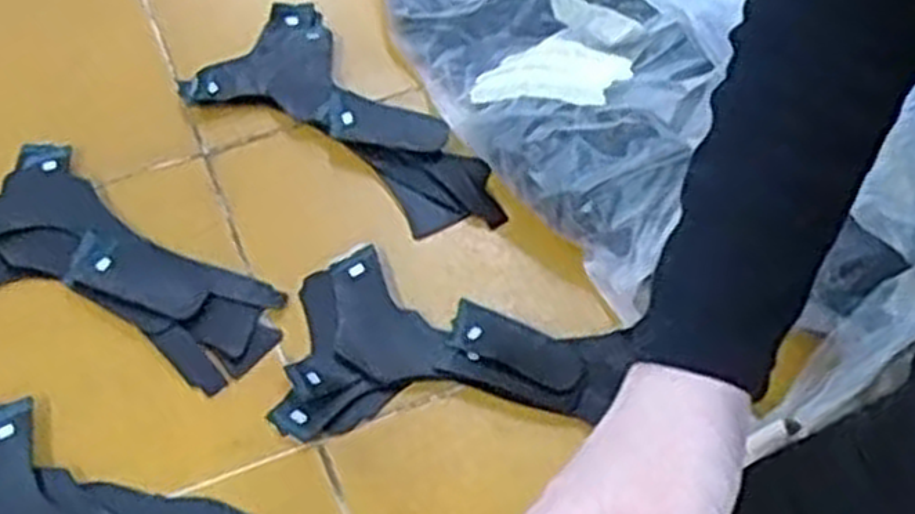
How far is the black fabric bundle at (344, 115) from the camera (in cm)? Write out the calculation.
Endpoints: (229, 59), (505, 223)
True size ≈ 19.7 cm
Size in the image = √((505 - 229)² + (223 - 59)²) = 321 px
Focal length ≈ 1070 px
Depth = focal length × true size / size in the image = 1070 × 19.7 / 321 = 65.7 cm
